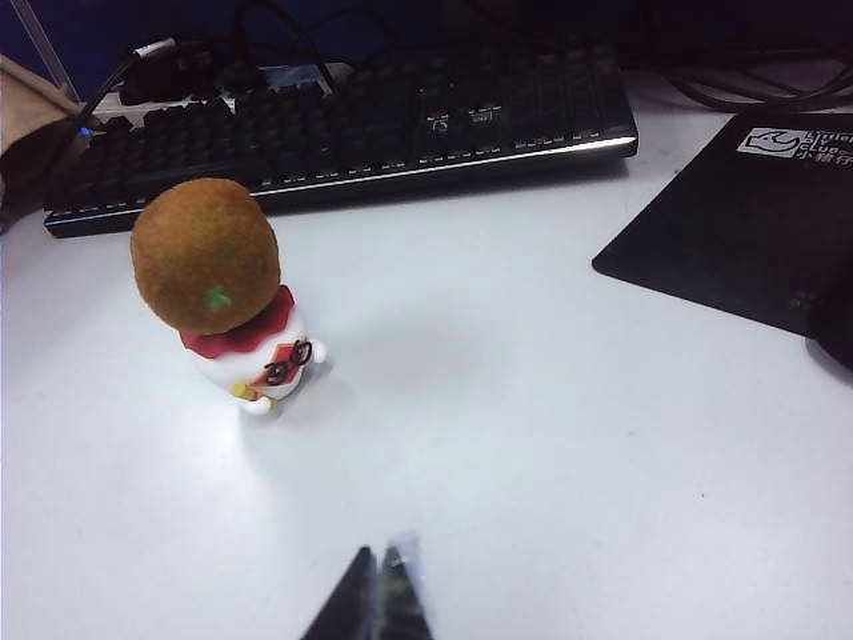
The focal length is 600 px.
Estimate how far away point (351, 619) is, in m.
0.207
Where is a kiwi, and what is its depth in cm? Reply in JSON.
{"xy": [203, 240], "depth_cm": 22.4}
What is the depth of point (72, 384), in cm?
32.9
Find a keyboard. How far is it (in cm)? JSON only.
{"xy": [484, 114], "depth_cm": 41.4}
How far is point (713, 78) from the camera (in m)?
0.487
